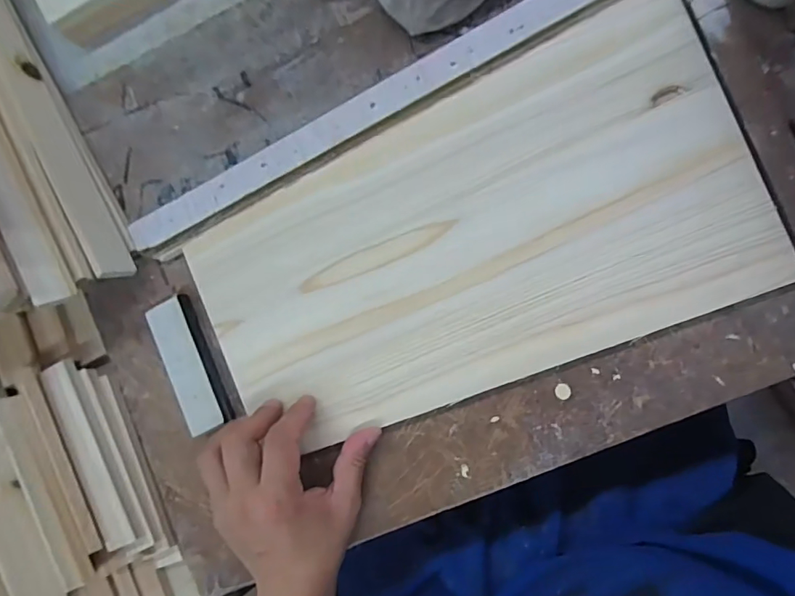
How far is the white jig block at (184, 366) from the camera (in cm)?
39.2
